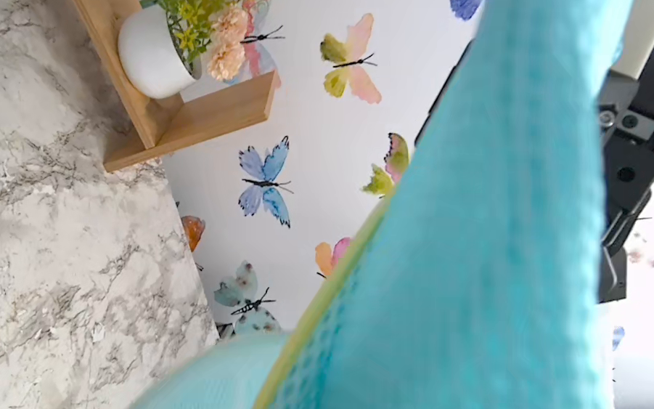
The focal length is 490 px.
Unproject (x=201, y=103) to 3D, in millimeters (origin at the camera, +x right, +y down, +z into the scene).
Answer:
(-176, -130, 655)

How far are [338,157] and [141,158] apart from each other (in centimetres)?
32.5

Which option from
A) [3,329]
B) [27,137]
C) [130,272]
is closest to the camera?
[3,329]

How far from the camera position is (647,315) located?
31.95 inches

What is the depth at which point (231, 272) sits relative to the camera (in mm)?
859

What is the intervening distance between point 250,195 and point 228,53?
13.87 inches

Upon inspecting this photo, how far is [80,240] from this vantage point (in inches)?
19.83

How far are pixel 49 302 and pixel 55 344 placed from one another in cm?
3.8

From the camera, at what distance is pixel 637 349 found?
32.47 inches

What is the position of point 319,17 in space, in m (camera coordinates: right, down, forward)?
(-0.018, -0.267, 0.751)

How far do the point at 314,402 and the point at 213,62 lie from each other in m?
0.461

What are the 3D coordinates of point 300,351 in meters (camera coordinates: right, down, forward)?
(-0.006, 0.025, 0.089)

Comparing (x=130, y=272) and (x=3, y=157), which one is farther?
(x=130, y=272)

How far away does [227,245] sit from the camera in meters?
0.849

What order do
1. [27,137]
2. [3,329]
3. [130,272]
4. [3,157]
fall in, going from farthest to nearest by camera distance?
[130,272] → [27,137] → [3,157] → [3,329]

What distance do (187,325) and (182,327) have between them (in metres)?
0.017

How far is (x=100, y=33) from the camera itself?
0.506m

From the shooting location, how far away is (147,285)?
62.3 centimetres

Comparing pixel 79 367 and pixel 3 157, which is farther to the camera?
pixel 79 367

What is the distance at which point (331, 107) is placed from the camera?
781 millimetres

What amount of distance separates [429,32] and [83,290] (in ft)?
1.890

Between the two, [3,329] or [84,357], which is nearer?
[3,329]

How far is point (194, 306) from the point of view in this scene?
0.750m
